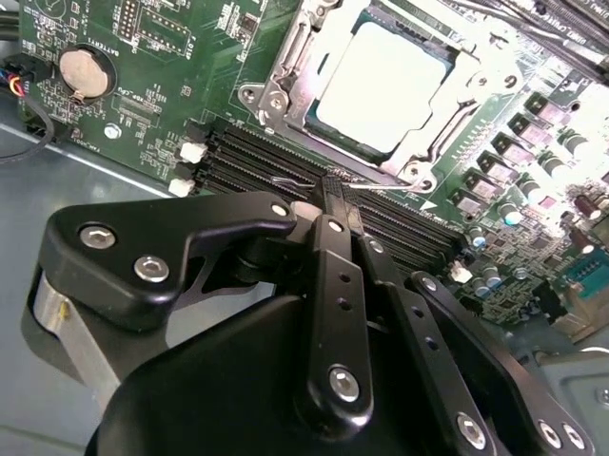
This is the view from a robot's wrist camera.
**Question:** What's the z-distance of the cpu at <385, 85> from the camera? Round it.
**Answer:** 15 centimeters

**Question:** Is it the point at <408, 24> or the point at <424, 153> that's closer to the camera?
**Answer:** the point at <408, 24>

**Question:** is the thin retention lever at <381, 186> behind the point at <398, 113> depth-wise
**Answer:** yes

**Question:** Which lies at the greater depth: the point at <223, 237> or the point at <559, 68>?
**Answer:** the point at <559, 68>

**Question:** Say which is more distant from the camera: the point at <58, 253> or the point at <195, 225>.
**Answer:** the point at <195, 225>

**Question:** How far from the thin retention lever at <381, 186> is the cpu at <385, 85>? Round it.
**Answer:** 5 centimeters

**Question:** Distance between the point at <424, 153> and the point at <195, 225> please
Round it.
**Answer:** 12 centimeters

